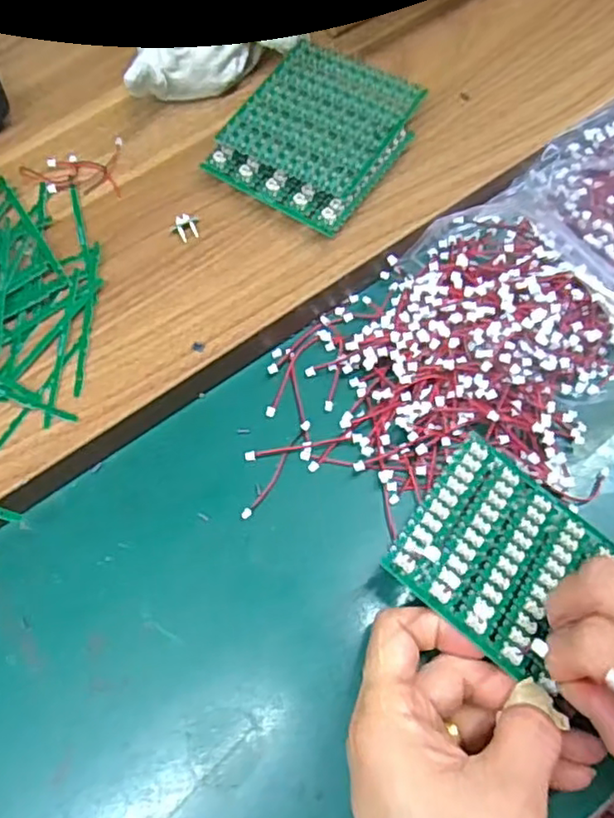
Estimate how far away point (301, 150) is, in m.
0.342
